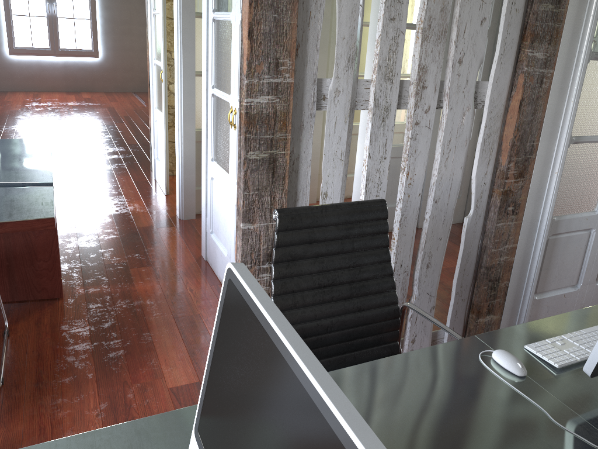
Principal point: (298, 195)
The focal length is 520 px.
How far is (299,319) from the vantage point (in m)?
1.67

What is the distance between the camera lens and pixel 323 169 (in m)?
2.03

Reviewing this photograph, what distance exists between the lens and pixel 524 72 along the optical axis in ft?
7.41

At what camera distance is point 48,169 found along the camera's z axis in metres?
3.11

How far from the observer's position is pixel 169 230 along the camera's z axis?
13.2 ft

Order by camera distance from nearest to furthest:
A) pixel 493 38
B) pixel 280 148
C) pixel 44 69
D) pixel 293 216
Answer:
pixel 293 216, pixel 280 148, pixel 493 38, pixel 44 69

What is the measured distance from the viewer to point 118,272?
10.9 ft

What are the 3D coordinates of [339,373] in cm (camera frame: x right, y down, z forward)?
(10, 46, 134)

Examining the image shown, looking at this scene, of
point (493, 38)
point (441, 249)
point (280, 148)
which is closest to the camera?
point (280, 148)

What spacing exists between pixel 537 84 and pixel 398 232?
0.91m

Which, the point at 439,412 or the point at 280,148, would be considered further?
the point at 280,148

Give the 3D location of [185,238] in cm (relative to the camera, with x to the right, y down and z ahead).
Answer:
(-85, 32, 390)

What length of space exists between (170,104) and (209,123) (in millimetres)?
2137

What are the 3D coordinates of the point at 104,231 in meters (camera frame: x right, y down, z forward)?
(-1.47, 0.27, 3.91)

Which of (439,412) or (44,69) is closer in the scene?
(439,412)

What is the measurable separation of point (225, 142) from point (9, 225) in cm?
119

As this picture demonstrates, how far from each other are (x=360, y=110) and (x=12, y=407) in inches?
218

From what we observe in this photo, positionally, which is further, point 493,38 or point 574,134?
point 493,38

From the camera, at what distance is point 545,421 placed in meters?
1.22

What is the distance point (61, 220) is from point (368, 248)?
3.10m

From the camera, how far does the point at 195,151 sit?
13.9ft

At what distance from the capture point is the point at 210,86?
3.13 meters

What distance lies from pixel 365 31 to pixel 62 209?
4.27m
